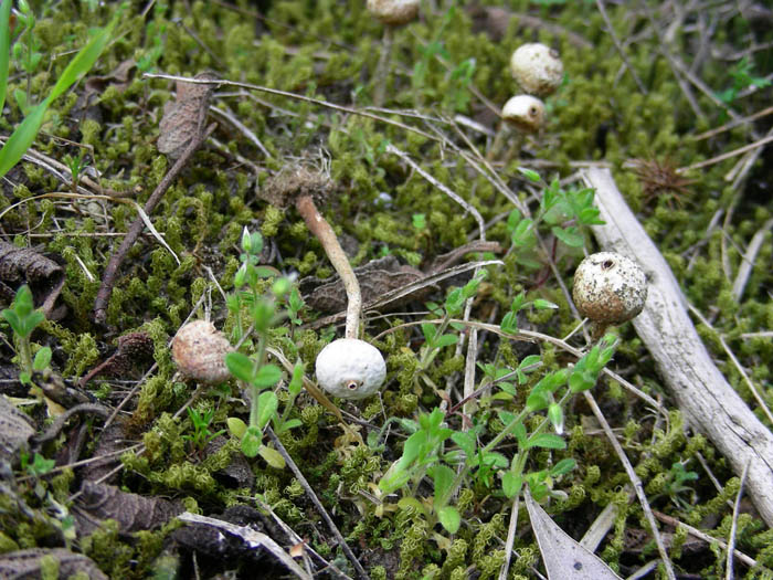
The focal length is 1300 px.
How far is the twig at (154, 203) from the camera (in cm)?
25.6
